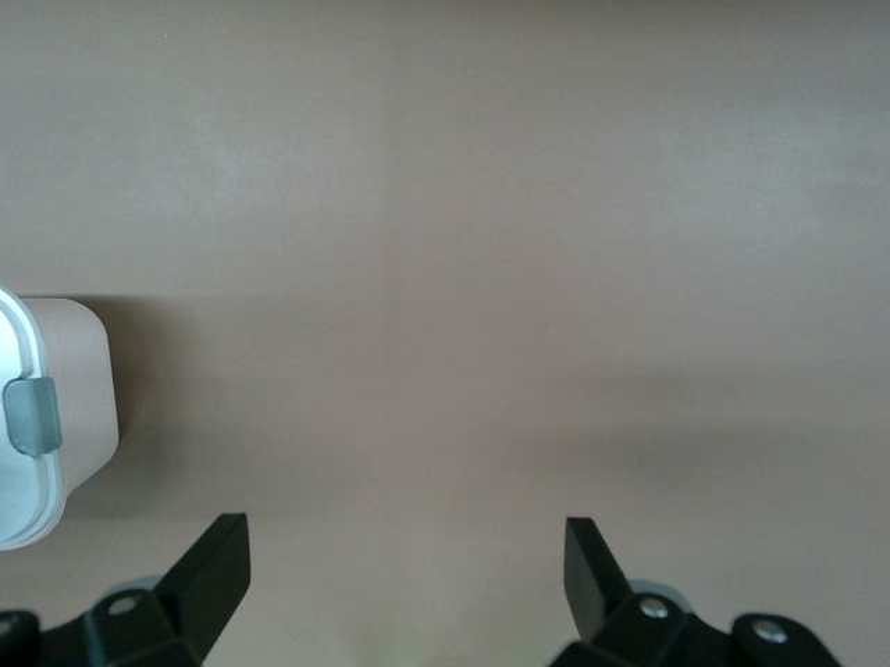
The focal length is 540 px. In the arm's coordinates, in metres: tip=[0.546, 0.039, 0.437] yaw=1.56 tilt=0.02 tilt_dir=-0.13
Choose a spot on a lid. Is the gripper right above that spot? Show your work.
Lid: pixel (32, 492)
Going straight down, the gripper lands at: (435, 335)
Error right in the image ≈ -0.338 m
Error up in the image ≈ -0.106 m
Image right, in the arm's axes = (cos(yaw), sin(yaw)) = (cos(1.56), sin(1.56)) = (0.011, 1.000)
Image up, in the arm's axes = (-sin(yaw), cos(yaw)) = (-1.000, 0.011)
Move = error right × image right + error up × image up = -0.338 × (0.011, 1.000) + (-0.106) × (-1.000, 0.011) = (0.102, -0.339) m
Goal = tip + move = (0.546, 0.039) + (0.102, -0.339) = (0.648, -0.300) m
Distance to move = √(0.102² + (-0.339)²) = 0.354 m
Lined up (within 0.02 m)? 0.354 ≥ 0.02, so no
